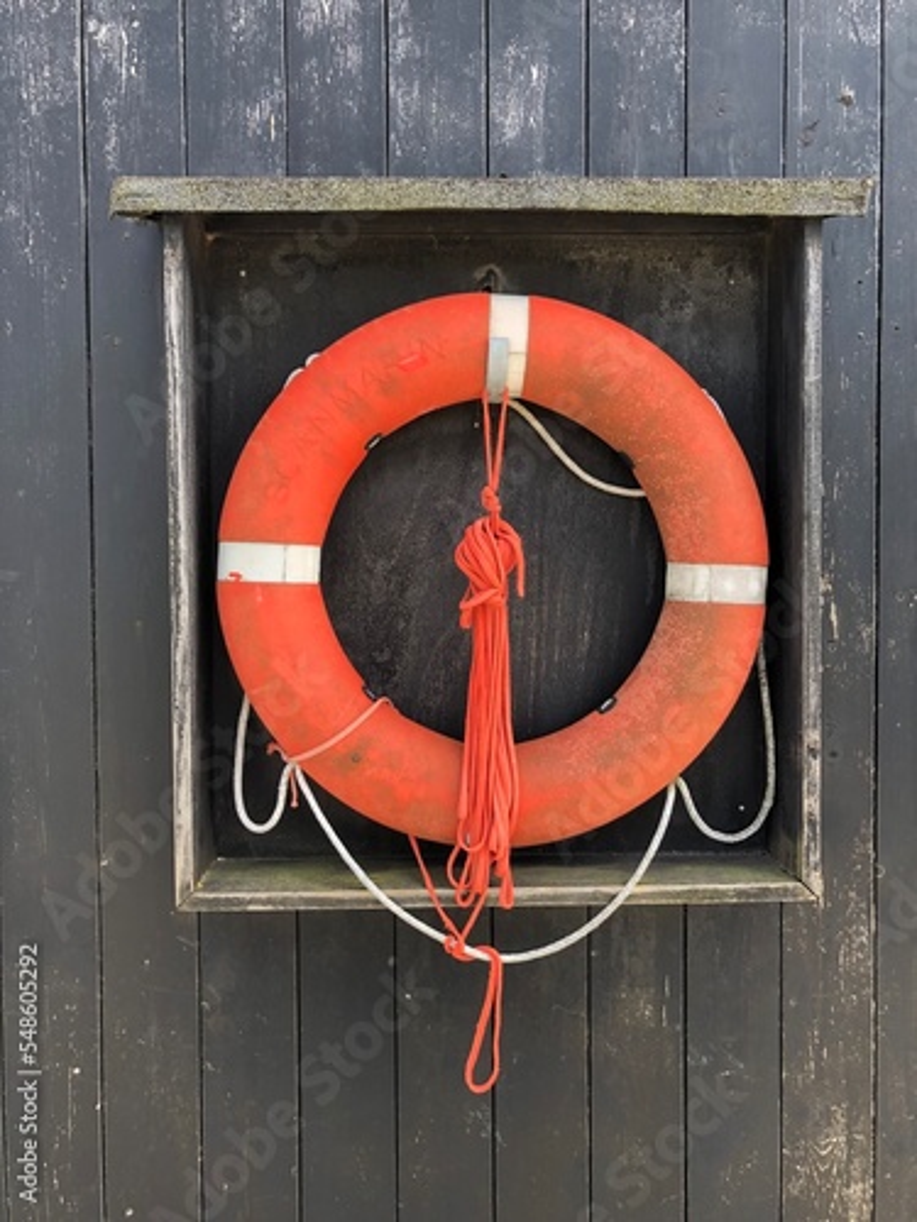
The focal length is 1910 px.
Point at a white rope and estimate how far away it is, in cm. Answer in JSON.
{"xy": [649, 849], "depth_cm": 261.2}
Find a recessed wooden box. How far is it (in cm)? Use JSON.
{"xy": [429, 494], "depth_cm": 267.5}
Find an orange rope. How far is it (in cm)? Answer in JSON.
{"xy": [487, 744], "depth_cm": 249.8}
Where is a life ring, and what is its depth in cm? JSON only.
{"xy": [419, 387], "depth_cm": 251.9}
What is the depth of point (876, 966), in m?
2.851
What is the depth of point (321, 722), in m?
2.519
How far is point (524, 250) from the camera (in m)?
2.677
